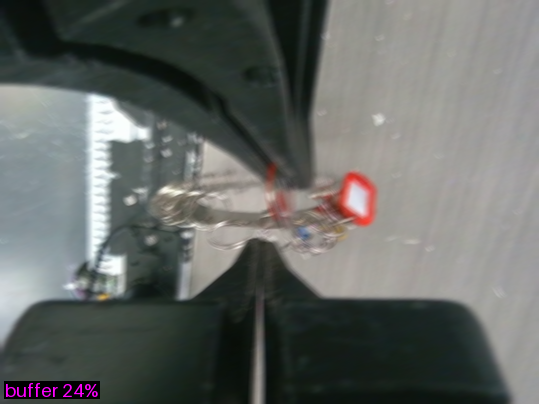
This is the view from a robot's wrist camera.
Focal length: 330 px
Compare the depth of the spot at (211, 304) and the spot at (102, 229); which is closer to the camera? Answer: the spot at (211, 304)
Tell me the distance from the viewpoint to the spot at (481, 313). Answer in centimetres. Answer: 42.8 cm
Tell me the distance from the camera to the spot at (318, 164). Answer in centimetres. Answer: 38.2 cm
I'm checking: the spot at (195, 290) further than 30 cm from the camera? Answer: yep
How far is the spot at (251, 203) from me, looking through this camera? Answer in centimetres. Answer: 39.5 cm
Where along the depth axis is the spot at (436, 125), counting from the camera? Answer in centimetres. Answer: 36.5 cm
